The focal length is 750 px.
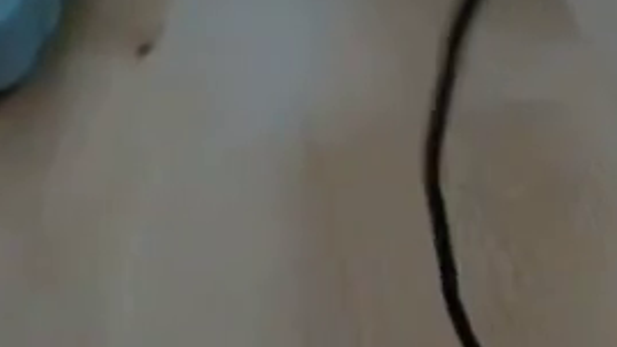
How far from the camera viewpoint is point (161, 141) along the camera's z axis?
0.702ft

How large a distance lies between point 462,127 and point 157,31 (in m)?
0.11

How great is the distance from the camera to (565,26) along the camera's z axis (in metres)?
0.23

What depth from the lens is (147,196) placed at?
0.20m

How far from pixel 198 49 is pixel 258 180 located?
6.2cm

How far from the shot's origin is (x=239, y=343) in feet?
0.53

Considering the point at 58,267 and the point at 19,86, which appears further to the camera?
the point at 19,86

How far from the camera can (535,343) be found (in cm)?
15.0

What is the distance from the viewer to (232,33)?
24.6 cm

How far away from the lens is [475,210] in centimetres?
18.0

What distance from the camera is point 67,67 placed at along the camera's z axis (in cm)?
24.4

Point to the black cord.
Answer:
(439, 201)

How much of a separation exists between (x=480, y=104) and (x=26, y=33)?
0.419 ft

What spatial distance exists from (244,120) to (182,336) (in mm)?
71

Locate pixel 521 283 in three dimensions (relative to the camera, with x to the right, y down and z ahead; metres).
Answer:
(0.048, 0.025, 0.162)

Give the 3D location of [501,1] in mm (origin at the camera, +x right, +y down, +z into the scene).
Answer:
(63, -56, 243)

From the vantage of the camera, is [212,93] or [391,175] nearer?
[391,175]
